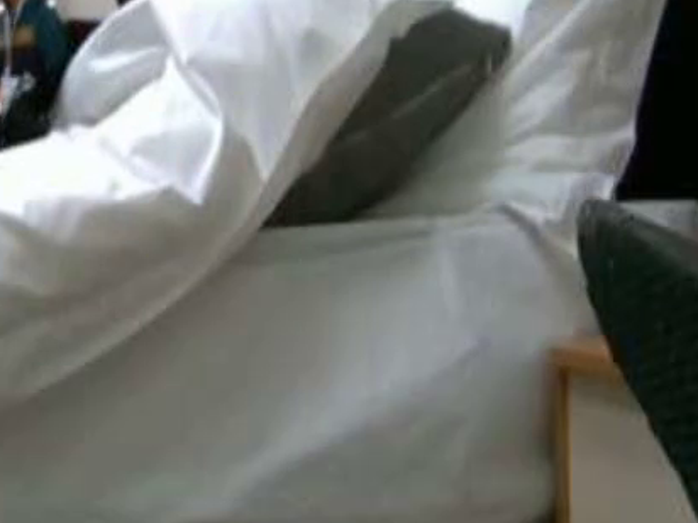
Seen from the camera, the spot at (224, 271) lies at a depth of 65.0 cm.
Seen from the camera, the spot at (266, 110) lies at a depth of 67.4 cm.
Seen from the camera, the spot at (278, 26) lies at a depth of 72.1 cm.
Seen from the camera, the spot at (629, 43) lies at a depth of 91.9 cm.
